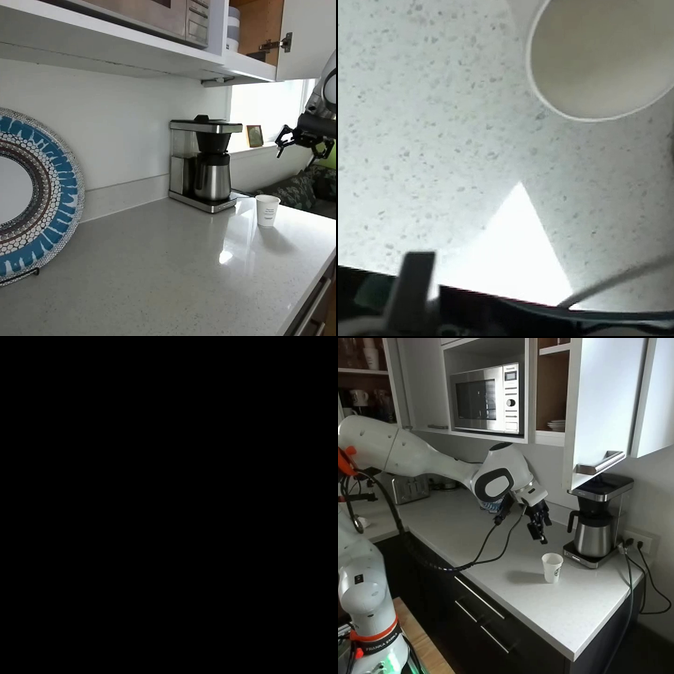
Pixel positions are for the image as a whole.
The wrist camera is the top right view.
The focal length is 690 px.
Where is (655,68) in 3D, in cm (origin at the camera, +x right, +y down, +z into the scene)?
(6.5, -4.3, 30.7)

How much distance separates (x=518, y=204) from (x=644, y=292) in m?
0.163

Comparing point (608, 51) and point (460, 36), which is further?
point (460, 36)

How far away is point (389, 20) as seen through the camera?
0.351 metres

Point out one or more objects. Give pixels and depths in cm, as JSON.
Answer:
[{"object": "cup", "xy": [615, 32], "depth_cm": 32.5}]

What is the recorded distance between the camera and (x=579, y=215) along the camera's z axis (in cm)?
48.0

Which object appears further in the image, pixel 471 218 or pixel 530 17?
pixel 471 218

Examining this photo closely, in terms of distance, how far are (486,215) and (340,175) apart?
0.102 metres

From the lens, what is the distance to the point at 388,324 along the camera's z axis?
12.1 centimetres

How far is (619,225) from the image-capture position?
19.64 inches

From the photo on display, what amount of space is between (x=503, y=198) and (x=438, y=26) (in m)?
0.133

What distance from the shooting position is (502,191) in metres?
0.446

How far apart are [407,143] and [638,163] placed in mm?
160

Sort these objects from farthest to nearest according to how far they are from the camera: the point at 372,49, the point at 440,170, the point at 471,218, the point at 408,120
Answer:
the point at 471,218, the point at 440,170, the point at 408,120, the point at 372,49

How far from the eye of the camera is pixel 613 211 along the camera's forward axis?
48.7cm

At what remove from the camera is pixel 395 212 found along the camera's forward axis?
0.432 m

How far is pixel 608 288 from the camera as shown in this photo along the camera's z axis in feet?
1.777

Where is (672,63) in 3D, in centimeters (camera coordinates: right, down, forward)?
(7.2, -4.5, 30.2)
